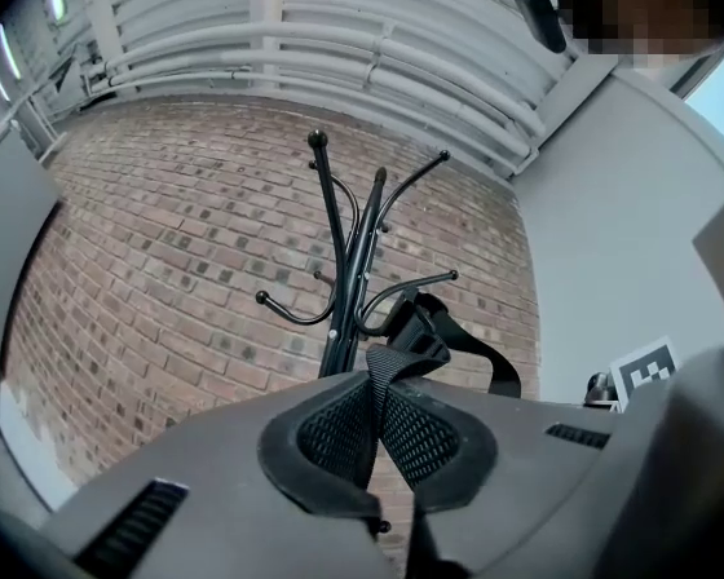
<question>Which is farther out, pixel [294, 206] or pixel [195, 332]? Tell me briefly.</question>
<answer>The farther one is pixel [294, 206].</answer>
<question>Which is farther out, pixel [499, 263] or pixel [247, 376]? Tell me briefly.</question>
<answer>The farther one is pixel [499, 263].</answer>
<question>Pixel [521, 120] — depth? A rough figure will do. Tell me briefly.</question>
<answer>Roughly 24 inches.</answer>
